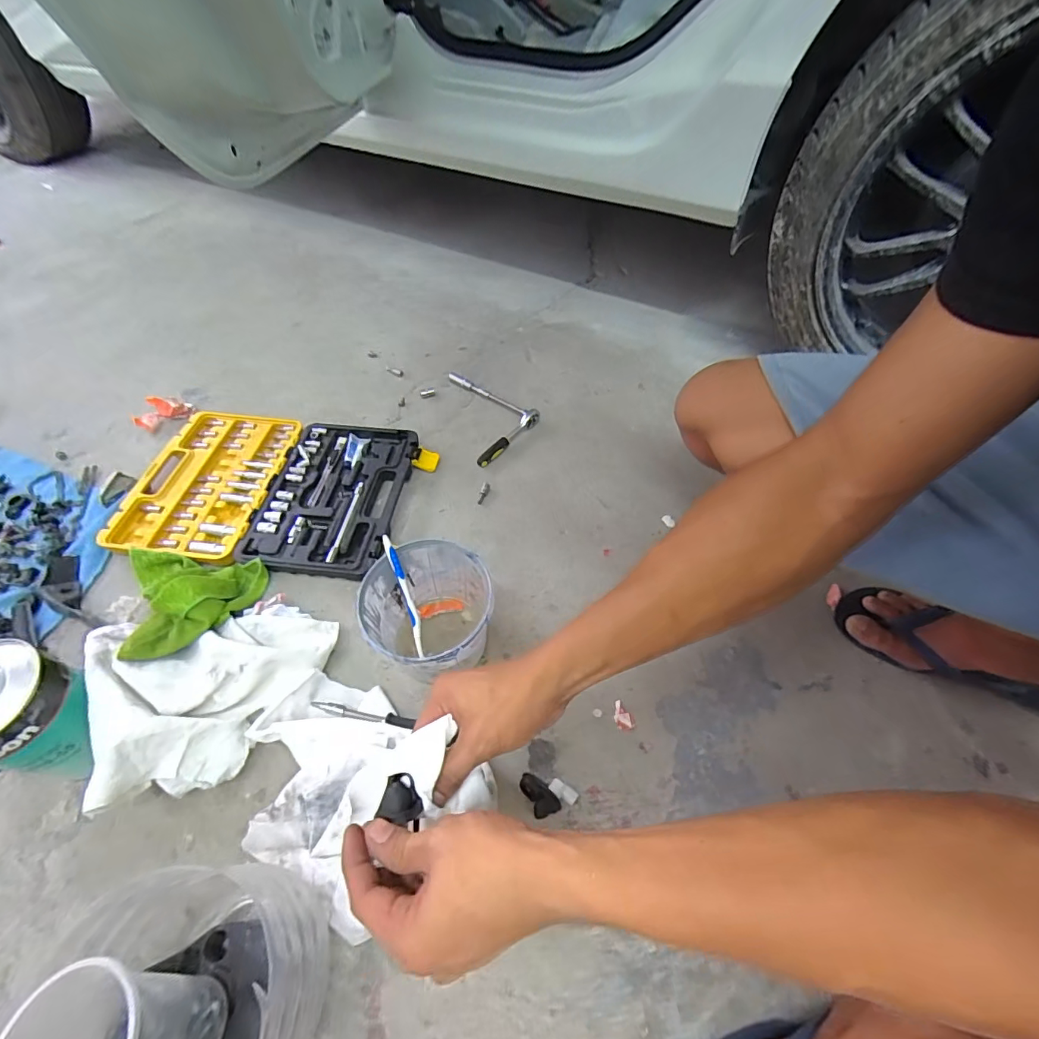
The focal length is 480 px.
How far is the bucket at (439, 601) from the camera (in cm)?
54.3
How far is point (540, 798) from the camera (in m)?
0.470
